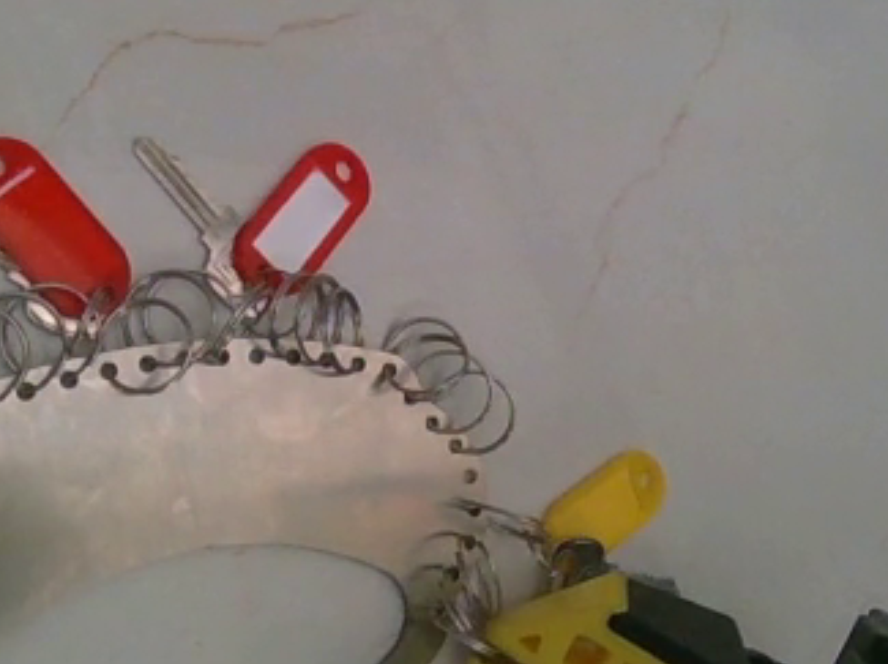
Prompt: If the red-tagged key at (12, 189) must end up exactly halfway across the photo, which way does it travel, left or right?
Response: Right.

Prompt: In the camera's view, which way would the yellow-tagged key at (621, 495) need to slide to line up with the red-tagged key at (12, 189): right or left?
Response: Left.

